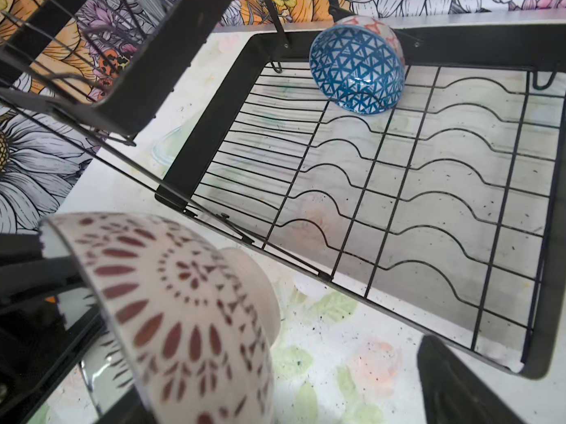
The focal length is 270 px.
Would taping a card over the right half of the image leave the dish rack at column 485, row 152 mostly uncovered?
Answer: No.
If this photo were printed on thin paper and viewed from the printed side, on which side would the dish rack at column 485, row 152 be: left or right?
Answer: Right.
